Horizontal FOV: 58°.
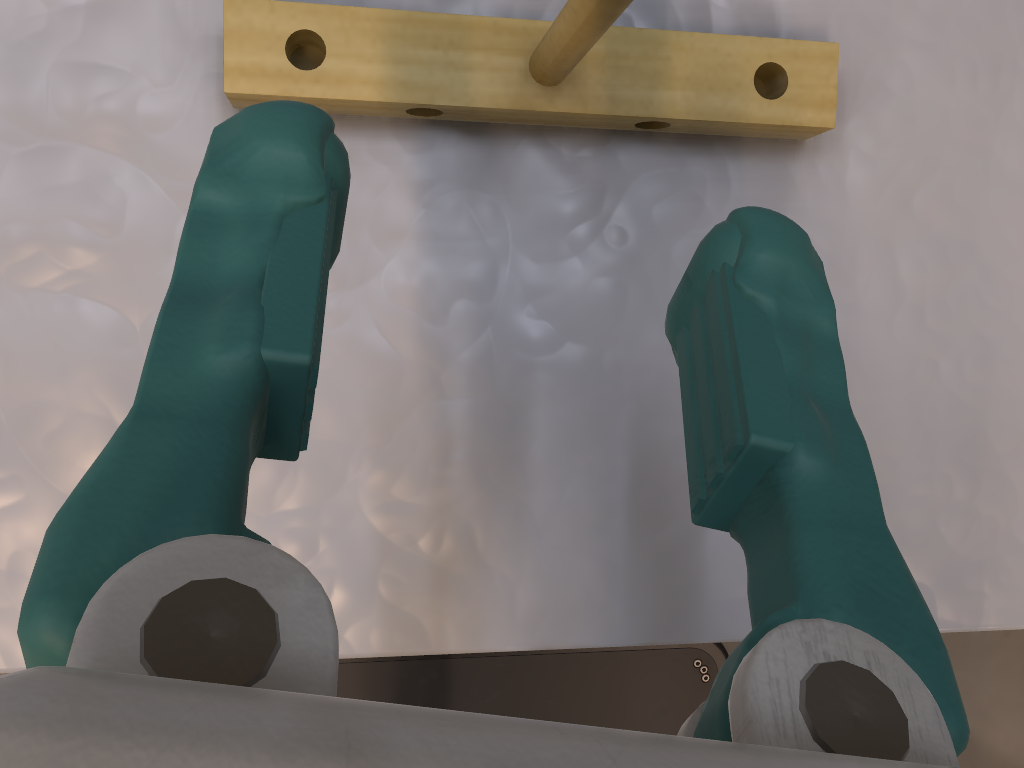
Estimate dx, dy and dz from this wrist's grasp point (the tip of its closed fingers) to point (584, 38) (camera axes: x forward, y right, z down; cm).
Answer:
(4.8, 1.2, -4.4)

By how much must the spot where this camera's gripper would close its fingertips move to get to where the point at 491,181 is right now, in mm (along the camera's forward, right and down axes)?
(98, -6, -28)

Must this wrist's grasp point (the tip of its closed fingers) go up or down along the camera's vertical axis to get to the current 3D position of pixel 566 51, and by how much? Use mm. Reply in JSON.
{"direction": "up", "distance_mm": 45}

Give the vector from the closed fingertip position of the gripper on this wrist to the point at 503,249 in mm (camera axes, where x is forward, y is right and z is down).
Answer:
(99, -3, -12)

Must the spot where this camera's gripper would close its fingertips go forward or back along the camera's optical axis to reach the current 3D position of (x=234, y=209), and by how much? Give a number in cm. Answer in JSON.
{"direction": "back", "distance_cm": 2.4}

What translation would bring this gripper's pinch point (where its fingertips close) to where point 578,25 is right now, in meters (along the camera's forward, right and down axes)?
(0.043, 0.011, -0.045)

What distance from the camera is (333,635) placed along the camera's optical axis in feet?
0.219

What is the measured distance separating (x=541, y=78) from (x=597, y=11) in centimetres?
4.6

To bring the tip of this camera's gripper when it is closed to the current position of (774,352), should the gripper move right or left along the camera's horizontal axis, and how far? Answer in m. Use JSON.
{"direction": "right", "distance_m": 0.029}

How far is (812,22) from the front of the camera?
23.0 centimetres

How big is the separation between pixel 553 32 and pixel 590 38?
1.2cm

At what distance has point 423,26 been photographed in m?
0.199

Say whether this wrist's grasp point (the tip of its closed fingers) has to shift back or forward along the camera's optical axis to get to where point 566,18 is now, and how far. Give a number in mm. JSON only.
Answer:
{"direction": "forward", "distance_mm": 46}

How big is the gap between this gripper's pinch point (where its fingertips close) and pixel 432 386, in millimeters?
103

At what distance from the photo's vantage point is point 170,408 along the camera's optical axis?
7.9 cm

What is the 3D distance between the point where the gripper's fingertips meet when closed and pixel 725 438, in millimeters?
41

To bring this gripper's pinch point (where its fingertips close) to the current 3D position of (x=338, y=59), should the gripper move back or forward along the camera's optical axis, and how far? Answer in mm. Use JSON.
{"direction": "forward", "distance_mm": 75}

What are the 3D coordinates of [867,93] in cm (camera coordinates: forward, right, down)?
(23.3, 9.1, -7.4)

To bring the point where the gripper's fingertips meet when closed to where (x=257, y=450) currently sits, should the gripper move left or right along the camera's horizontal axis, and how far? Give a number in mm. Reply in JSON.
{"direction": "left", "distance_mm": 26}
